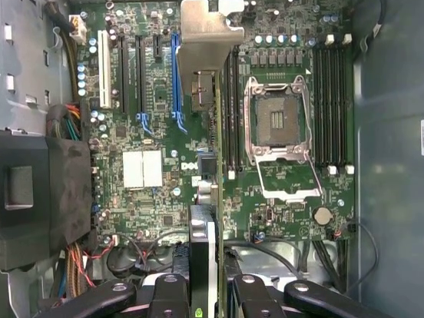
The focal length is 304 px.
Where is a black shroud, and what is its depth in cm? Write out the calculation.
Pixel: (15, 192)
Opposite edges: (18, 134), (18, 266)
Size in the image = 266 - 134 = 132 px
Physical size ≈ 9.8 cm
Distance from the camera = focal length * physical size / size in the image = 304 * 9.8 / 132 = 22.6 cm
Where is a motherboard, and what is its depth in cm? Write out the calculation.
Pixel: (145, 169)
Opposite edges: (87, 114), (351, 108)
Size in the image = sqrt((351 - 87)^2 + (114 - 108)^2) = 264 px
Physical size ≈ 30.7 cm
Distance from the camera = focal length * physical size / size in the image = 304 * 30.7 / 264 = 35.4 cm
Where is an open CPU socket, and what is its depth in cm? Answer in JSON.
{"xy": [277, 130], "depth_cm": 35.1}
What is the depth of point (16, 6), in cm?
24.3
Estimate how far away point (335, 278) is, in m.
0.37
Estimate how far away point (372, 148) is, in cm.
32.2
